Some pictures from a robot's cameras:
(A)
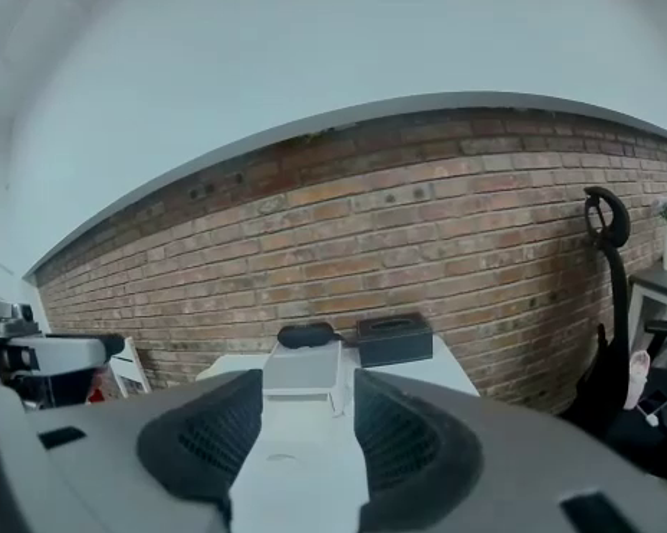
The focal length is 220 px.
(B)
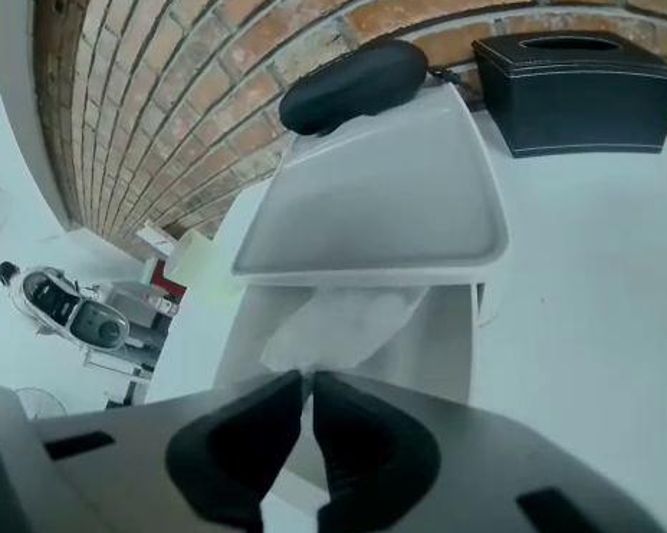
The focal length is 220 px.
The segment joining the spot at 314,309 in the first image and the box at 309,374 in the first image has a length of twenty-five centimetres.
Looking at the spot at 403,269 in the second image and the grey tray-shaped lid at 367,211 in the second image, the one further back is the grey tray-shaped lid at 367,211 in the second image.
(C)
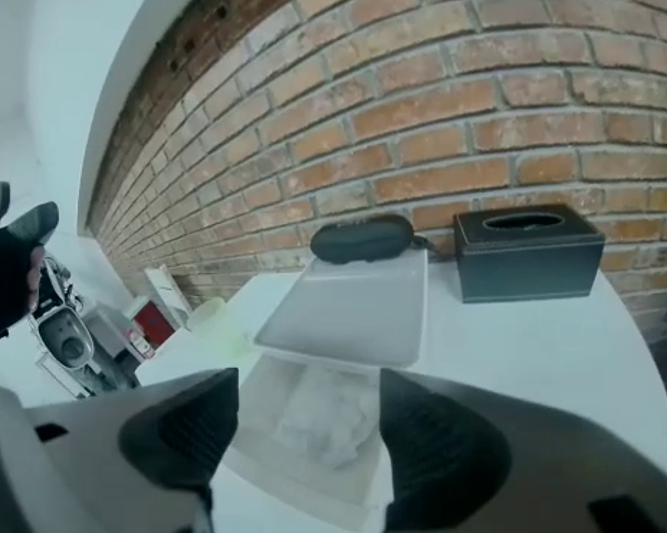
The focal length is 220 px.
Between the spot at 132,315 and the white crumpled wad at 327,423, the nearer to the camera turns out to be the white crumpled wad at 327,423.
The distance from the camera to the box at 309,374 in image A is forty-seven centimetres.
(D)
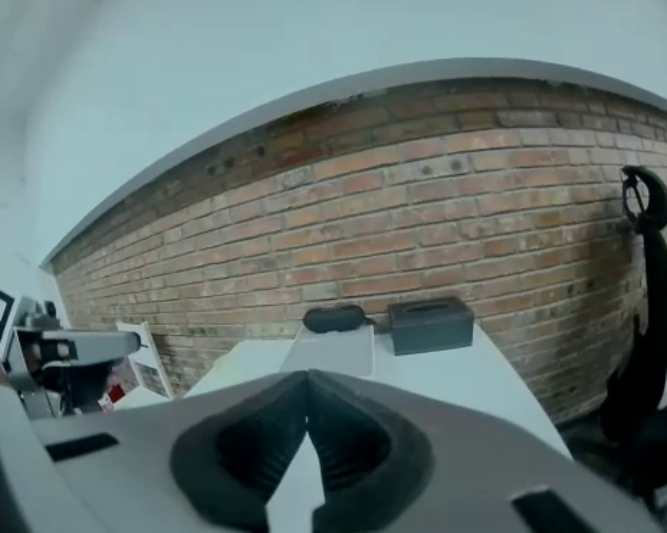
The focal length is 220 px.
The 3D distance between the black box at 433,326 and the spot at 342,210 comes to thirty-eight centimetres.
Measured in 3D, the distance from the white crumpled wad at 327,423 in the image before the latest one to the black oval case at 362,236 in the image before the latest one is twenty-three centimetres.
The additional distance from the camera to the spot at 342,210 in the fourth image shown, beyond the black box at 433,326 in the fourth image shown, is ten centimetres.
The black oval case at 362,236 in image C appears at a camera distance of thirty centimetres.
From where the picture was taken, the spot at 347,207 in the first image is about sixty-three centimetres away.
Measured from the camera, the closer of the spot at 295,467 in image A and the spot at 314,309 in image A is the spot at 295,467 in image A.
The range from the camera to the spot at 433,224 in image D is fifty-seven centimetres.
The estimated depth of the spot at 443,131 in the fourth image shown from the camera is fifty centimetres.
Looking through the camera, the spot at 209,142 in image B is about thirty-eight centimetres away.
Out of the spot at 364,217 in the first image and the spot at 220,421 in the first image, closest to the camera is the spot at 220,421 in the first image.
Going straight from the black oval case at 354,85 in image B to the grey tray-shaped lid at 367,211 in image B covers thirteen centimetres.
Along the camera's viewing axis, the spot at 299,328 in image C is twenty-five centimetres out.
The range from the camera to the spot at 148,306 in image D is eighty-two centimetres.
